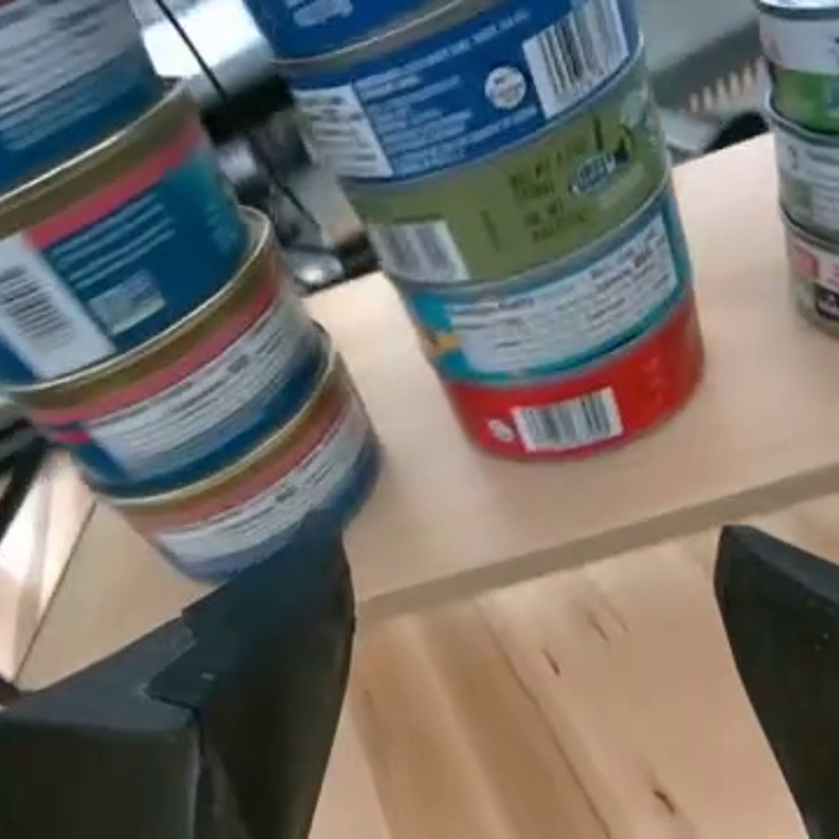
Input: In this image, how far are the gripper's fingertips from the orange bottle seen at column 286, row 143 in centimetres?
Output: Not in the image
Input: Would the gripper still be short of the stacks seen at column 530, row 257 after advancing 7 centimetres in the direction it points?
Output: Yes
